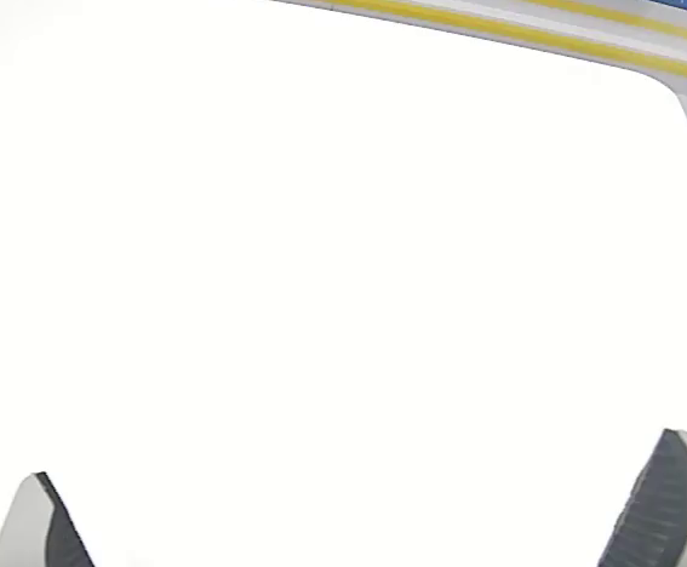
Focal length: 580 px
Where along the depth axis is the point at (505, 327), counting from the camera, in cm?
26.4 cm

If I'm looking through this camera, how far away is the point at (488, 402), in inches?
9.2 in

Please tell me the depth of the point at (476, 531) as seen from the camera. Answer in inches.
7.5 in

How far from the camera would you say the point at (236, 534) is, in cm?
18.6 cm

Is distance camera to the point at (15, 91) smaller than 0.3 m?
No

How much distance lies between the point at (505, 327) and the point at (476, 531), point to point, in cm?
10.2 cm

